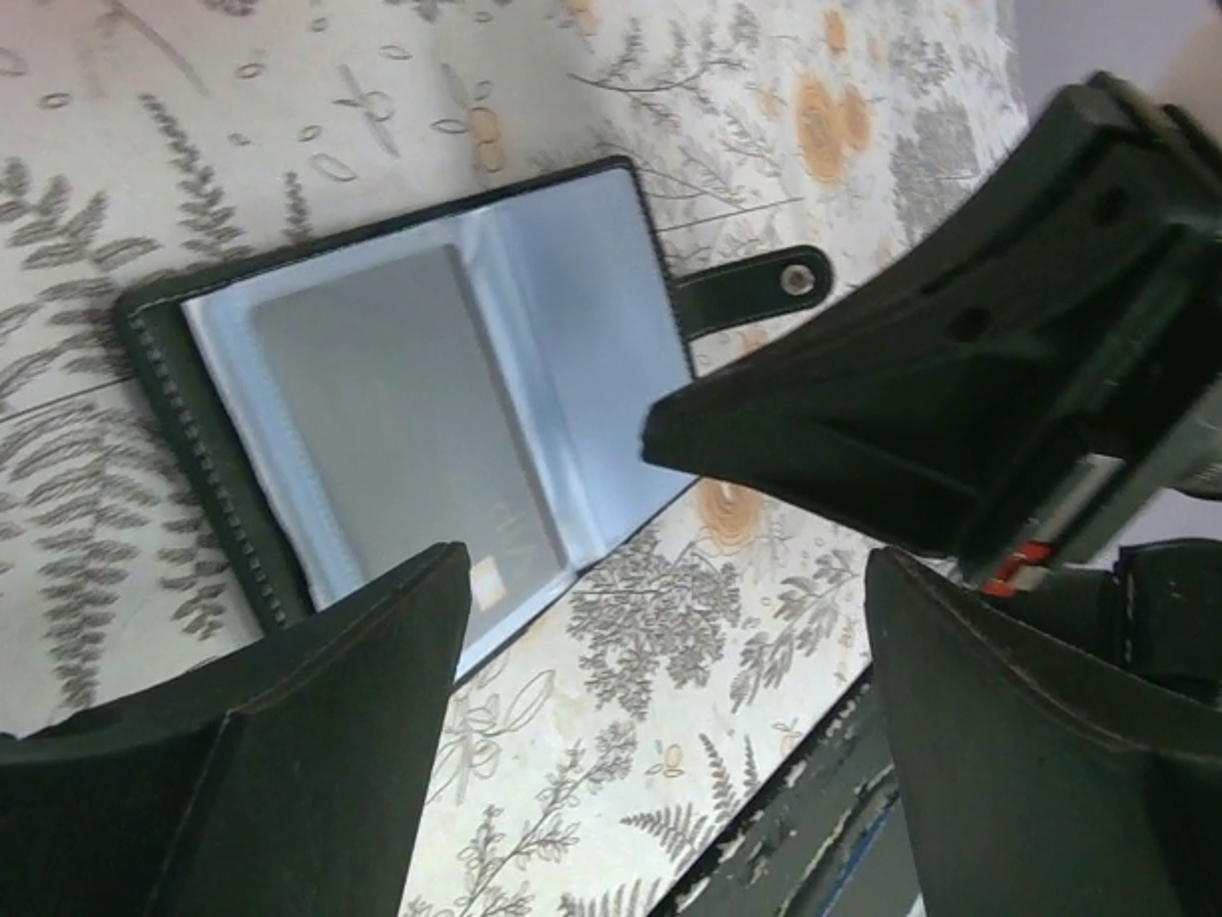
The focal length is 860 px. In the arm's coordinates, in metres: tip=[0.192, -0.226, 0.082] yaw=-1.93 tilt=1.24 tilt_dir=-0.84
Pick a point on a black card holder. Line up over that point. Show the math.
Black card holder: pixel (766, 288)
Spot straight below the gripper: (403, 554)
Gap right in the image ≈ 0.115 m
Gap up in the image ≈ 0.086 m
Image right, in the arm's axes = (cos(yaw), sin(yaw)) = (cos(-1.93), sin(-1.93)) = (-0.352, -0.936)
Image up, in the arm's axes = (-sin(yaw), cos(yaw)) = (0.936, -0.352)
Move = gap right × image right + gap up × image up = 0.115 × (-0.352, -0.936) + 0.086 × (0.936, -0.352) = (0.040, -0.138) m
New position = tip + move = (0.192, -0.226) + (0.040, -0.138) = (0.232, -0.364) m
Distance to move = √(0.040² + (-0.138)²) = 0.144 m
Already lined up (within 0.02 m)? 0.144 ≥ 0.02, so no
